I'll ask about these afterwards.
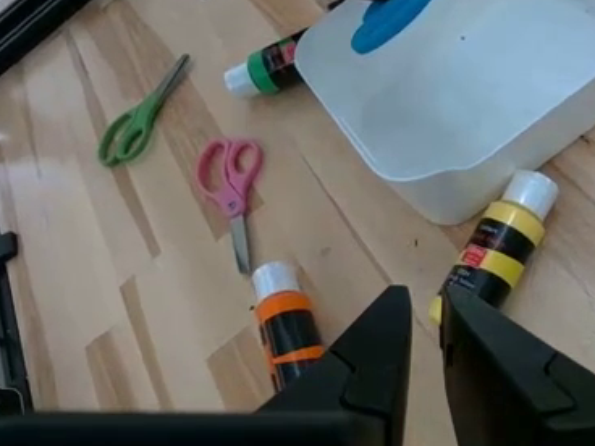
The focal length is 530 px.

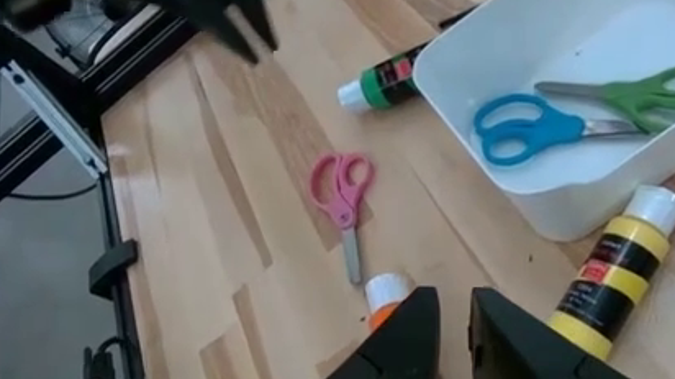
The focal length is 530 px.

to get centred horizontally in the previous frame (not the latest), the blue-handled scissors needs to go left.
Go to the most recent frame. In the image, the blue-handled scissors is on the right.
